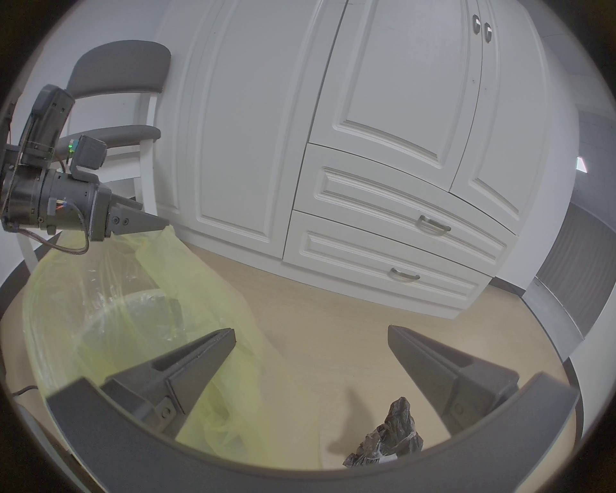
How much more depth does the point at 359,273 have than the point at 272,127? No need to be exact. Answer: 6 inches
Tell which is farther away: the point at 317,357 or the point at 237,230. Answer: the point at 237,230
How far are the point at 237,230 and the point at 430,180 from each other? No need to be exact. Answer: 23 inches
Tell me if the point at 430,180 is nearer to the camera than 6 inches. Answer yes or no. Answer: no
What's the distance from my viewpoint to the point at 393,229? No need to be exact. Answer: 17 inches
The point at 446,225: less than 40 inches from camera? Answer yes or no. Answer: yes
